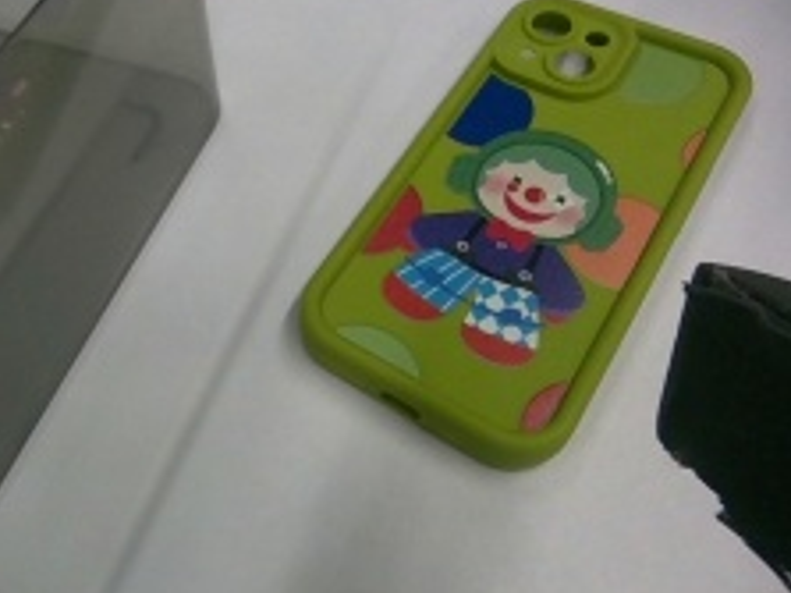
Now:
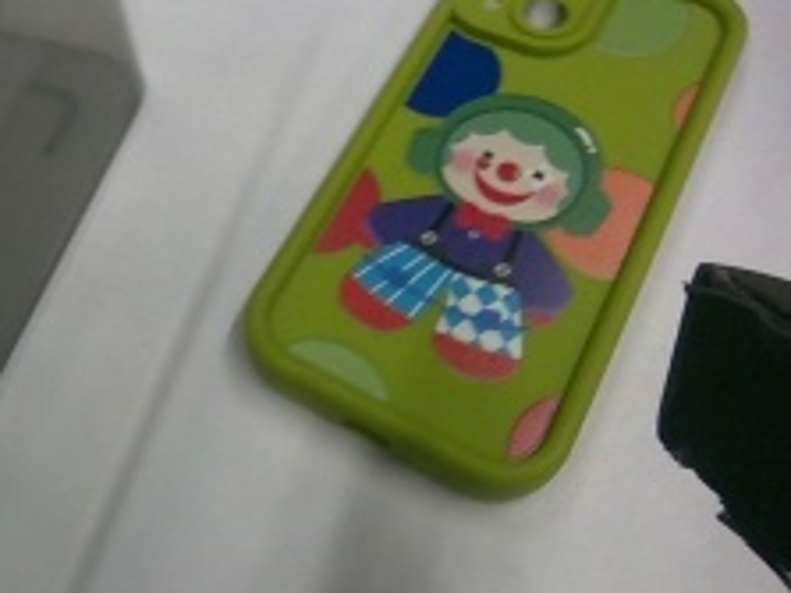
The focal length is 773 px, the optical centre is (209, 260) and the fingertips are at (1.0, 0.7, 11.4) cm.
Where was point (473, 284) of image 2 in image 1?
[498, 286]
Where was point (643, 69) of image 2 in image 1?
[658, 115]
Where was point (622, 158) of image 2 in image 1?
[635, 188]
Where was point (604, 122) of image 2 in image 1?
[621, 158]
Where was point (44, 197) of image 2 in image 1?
[129, 196]
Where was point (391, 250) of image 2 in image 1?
[429, 254]
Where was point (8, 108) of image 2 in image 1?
[101, 120]
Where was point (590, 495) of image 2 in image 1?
[594, 469]
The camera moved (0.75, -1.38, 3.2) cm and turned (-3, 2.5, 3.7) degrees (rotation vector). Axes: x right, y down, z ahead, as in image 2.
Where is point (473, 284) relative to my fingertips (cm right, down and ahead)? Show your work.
Match in image 1: (498, 286)
Lens distortion: small
Corrected for the turn = (498, 286) rotated by (3, -2.5, -3.7) degrees = (460, 228)
Parallax in y = 228 − 284 = -56 px
Pixels from centre = 228 − 260 = -32 px
Depth = (focal length × move down − pixels from centre × move ahead) ÷ parallax = (773 × (-1.38) − (-32) × 3.2) ÷ (-56) = (-1066.74 − (-102.4)) ÷ (-56) = -964.34 ÷ (-56) = 17.2 cm
Right of the camera = (x − centre x) × depth ÷ focal length = (473 − 209) × 17.2 ÷ 773 = 5.9 cm
Down from the camera = (y − centre y) × depth ÷ focal length = (284 − 260) × 17.2 ÷ 773 = 0.5 cm
From the fingertips = (right, down, depth) − fingertips = (5.9, 0.5, 17.2) − (1.0, 0.7, 11.4) = (4.9, -0.2, 5.8) cm
Between the fingers? no
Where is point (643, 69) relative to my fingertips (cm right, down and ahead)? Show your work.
Match in image 1: (658, 115)
Lens distortion: small
Corrected for the turn = (658, 115) rotated by (3, -2.5, -3.7) degrees = (608, 49)
Parallax in x = 608 − 643 = -35 px
Pixels from centre = 608 − 209 = 399 px
Depth = (focal length × move right − pixels from centre × move ahead) ÷ parallax = (773 × 0.75 − 399 × 3.2) ÷ (-35) = (579.75 − 1276.8) ÷ (-35) = -697.05 ÷ (-35) = 19.9 cm
Right of the camera = (x − centre x) × depth ÷ focal length = (643 − 209) × 19.9 ÷ 773 = 11.2 cm
Down from the camera = (y − centre y) × depth ÷ focal length = (69 − 260) × 19.9 ÷ 773 = -4.9 cm
From the fingertips = (right, down, depth) − fingertips = (11.2, -4.9, 19.9) − (1.0, 0.7, 11.4) = (10.2, -5.6, 8.5) cm
Between the fingers? no
